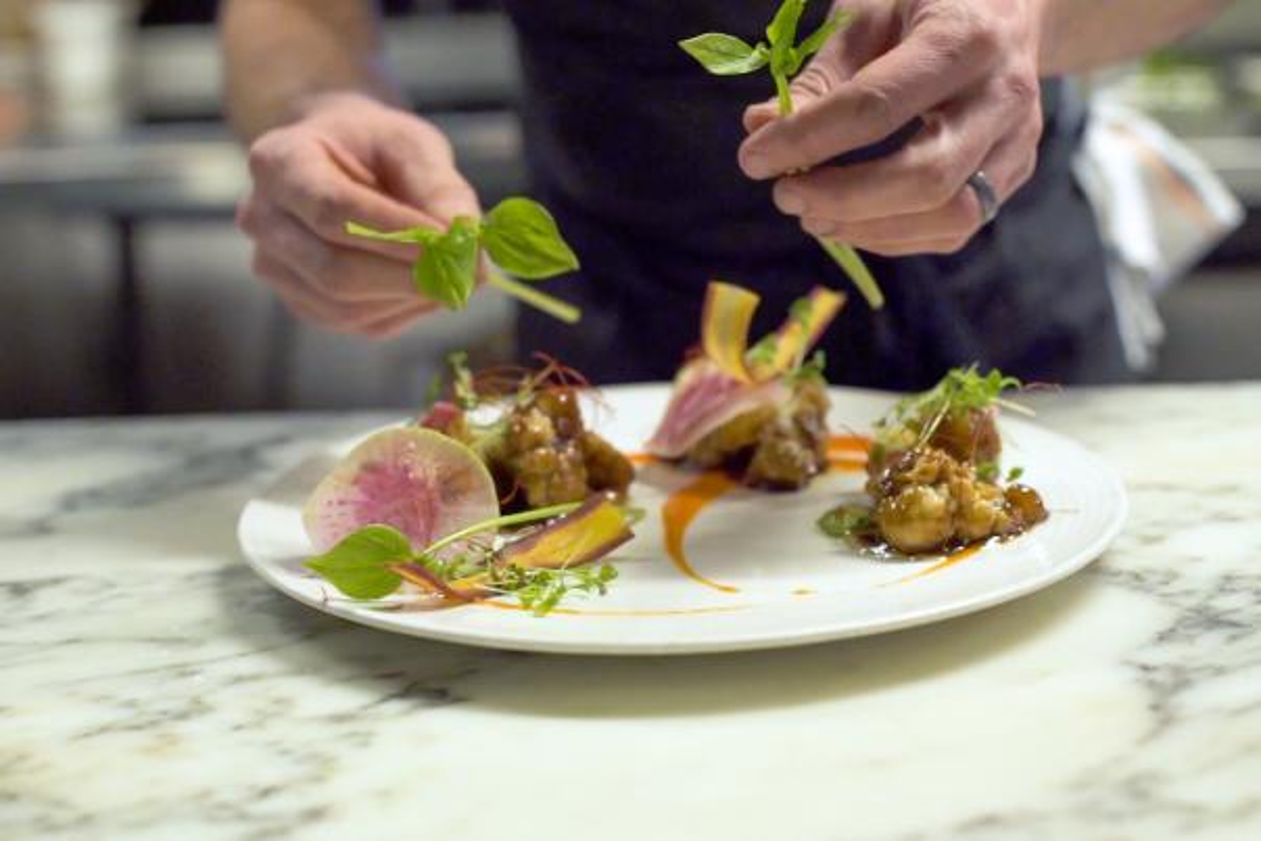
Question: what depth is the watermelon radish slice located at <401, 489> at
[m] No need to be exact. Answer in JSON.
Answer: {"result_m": 0.87}

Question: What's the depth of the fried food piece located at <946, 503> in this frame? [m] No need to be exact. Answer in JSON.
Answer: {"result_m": 0.87}

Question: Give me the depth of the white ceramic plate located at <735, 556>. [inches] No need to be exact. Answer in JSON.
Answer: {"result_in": 35}

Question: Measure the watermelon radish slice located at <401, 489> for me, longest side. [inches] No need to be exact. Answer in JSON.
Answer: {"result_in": 2}

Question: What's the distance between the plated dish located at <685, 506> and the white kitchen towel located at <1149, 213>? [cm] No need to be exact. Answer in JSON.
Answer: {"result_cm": 53}

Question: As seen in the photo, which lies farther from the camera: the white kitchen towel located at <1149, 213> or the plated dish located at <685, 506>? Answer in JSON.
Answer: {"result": "white kitchen towel"}

